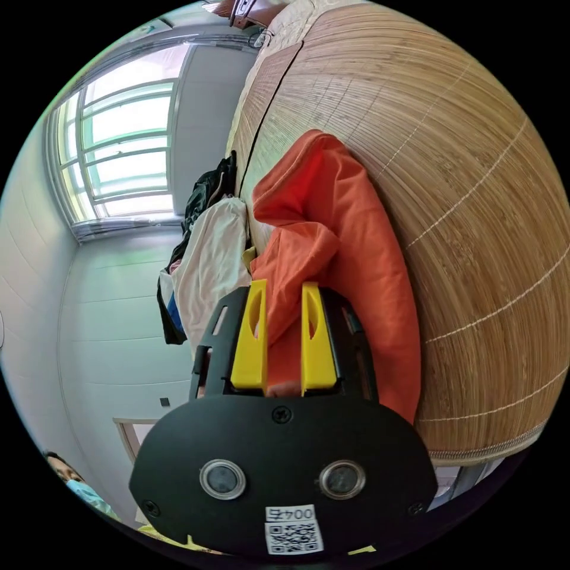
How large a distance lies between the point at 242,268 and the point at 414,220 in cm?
41.6

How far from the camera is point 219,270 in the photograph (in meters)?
0.517

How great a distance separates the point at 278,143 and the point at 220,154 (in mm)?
1990

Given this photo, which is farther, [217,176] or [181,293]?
[217,176]

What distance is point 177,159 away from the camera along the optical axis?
141.1cm

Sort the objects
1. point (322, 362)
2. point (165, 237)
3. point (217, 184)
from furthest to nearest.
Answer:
point (165, 237) → point (217, 184) → point (322, 362)

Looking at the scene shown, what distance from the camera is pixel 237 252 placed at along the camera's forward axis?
491mm

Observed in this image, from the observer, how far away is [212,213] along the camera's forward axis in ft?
1.842

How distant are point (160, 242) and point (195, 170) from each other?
50.57 inches

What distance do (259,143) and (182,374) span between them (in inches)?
93.50

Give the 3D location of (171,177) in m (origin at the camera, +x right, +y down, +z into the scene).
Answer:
(-1.531, -1.494, 1.600)

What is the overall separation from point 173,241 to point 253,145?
2.566 m

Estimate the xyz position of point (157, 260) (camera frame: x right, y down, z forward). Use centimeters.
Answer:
(-199.9, -43.6, 208.8)

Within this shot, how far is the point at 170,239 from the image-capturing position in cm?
228.1

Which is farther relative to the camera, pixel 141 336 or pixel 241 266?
pixel 141 336

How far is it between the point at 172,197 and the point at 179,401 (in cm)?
279.6

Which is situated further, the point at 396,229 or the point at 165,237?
the point at 165,237

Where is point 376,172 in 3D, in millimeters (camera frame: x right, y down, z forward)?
(78, -100, 110)

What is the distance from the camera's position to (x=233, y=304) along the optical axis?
94 mm

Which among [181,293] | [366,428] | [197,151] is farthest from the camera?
[197,151]

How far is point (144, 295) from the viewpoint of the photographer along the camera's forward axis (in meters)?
1.843

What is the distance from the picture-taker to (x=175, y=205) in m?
2.025

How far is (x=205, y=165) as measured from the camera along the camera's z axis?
5.350ft
